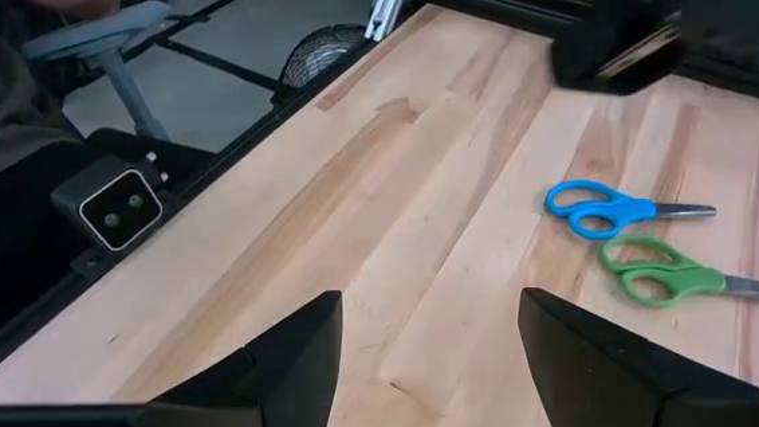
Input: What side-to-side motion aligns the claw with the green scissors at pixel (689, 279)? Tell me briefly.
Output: 17.7 cm right to line up with the green scissors at pixel (689, 279).
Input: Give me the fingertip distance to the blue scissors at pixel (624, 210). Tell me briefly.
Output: 26.1 cm, roughly.
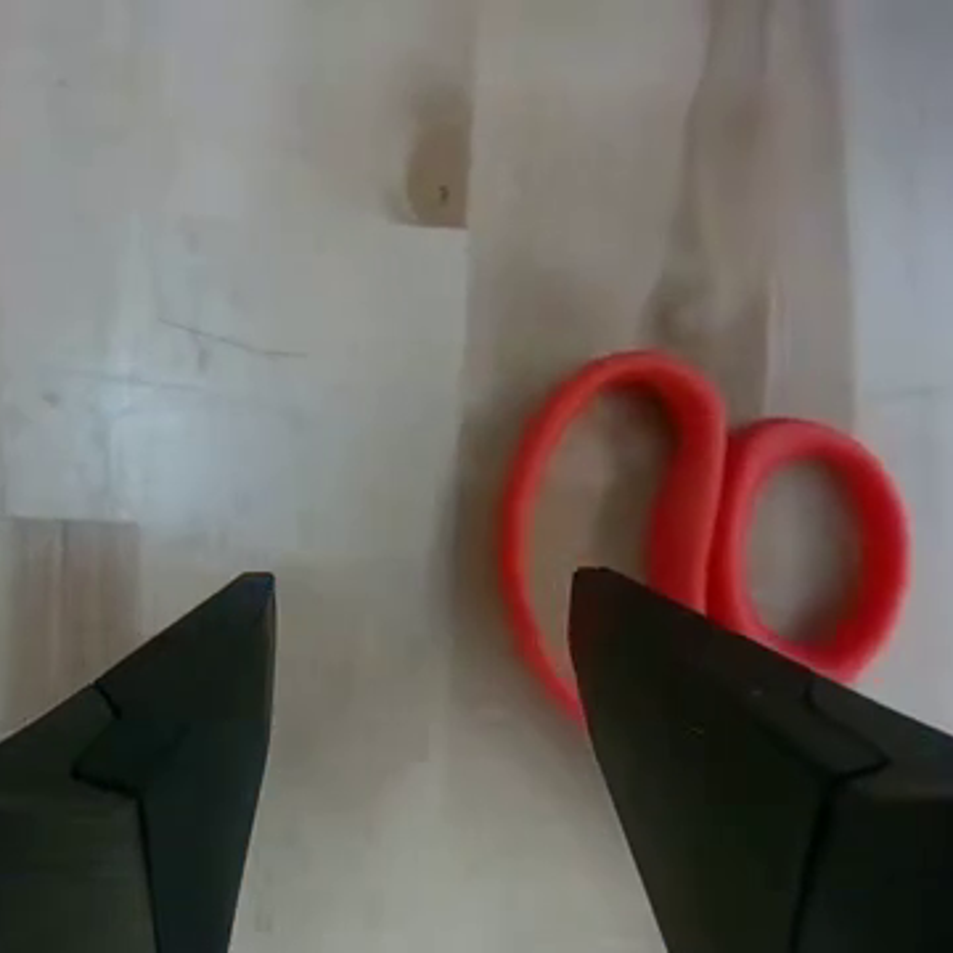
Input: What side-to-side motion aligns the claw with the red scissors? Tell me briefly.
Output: 4.1 cm right to line up with the red scissors.
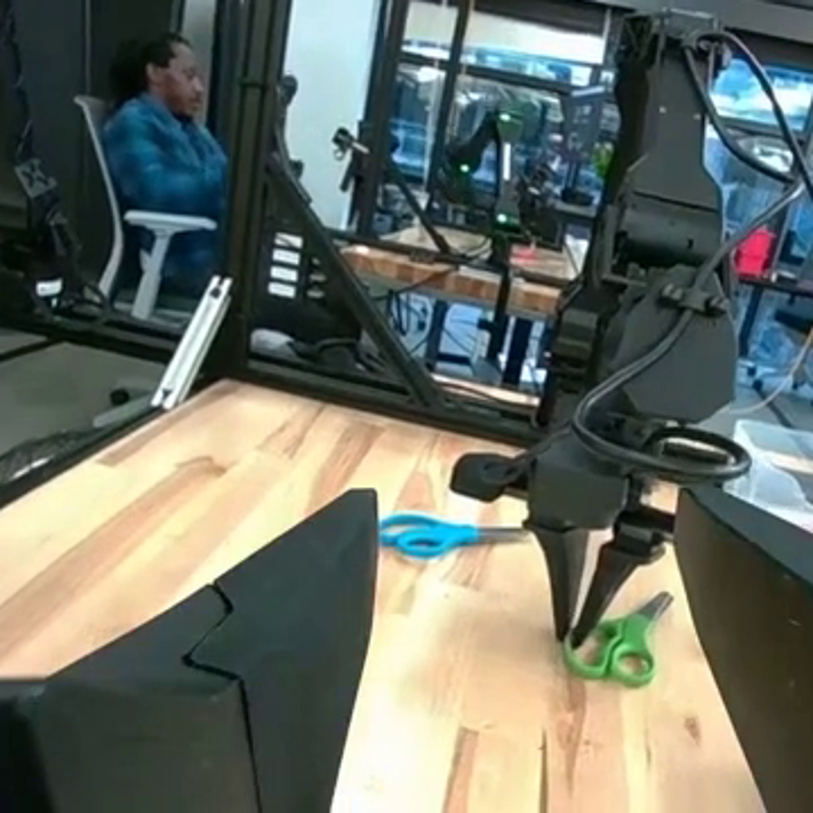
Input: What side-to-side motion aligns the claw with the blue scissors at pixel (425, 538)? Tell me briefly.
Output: 4.8 cm left to line up with the blue scissors at pixel (425, 538).
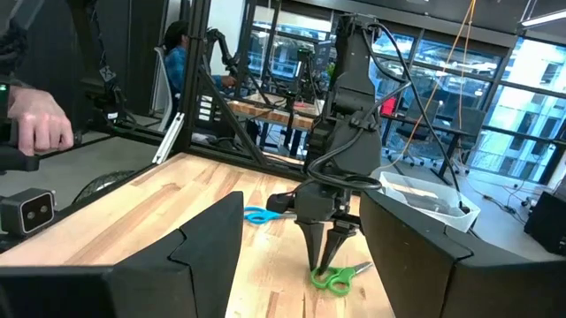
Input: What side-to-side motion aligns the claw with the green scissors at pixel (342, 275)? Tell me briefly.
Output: 7.8 cm right to line up with the green scissors at pixel (342, 275).
